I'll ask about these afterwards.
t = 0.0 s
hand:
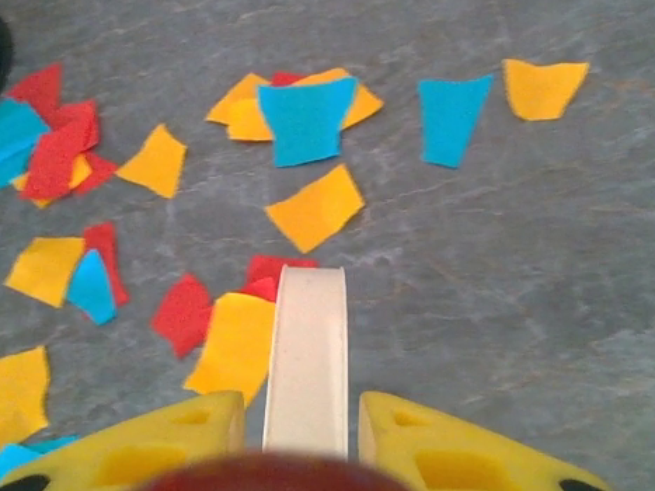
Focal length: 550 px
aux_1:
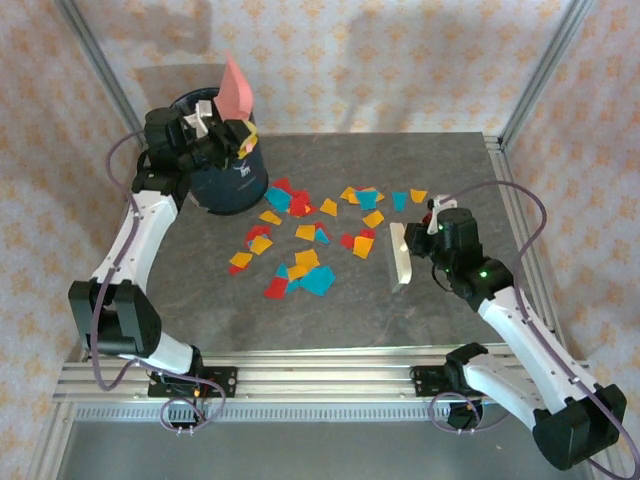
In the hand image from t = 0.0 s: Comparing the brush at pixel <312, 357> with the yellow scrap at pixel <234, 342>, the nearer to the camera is the brush.
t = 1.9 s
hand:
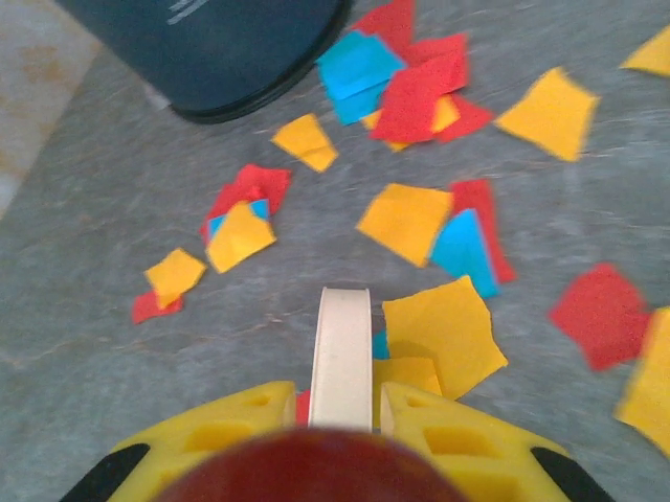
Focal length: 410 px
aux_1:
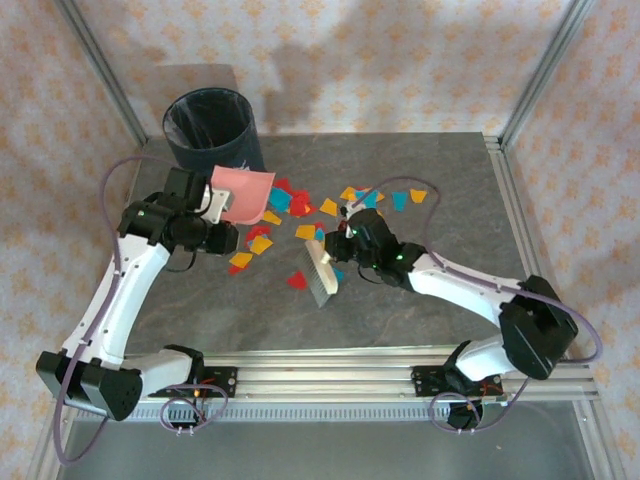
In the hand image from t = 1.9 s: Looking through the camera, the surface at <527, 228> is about 226mm away.
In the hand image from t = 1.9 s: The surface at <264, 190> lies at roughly 321mm from the camera.
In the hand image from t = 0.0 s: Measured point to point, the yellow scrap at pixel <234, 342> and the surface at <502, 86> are 233mm apart.
